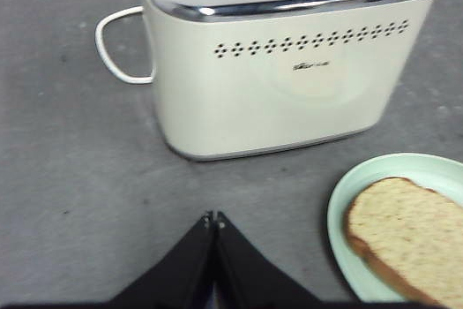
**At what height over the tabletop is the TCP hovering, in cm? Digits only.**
21.4

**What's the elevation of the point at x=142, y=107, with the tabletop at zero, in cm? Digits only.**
0.0

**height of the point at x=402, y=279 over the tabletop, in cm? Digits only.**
2.4

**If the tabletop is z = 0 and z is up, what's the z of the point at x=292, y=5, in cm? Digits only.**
18.1

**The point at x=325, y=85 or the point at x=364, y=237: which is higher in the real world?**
point at x=325, y=85

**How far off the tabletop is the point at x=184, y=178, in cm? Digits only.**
0.0

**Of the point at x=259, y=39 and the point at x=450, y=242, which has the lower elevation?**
point at x=450, y=242

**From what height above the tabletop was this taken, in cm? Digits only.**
33.0

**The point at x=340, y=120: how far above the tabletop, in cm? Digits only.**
4.8

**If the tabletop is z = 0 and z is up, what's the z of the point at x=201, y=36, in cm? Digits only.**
16.2

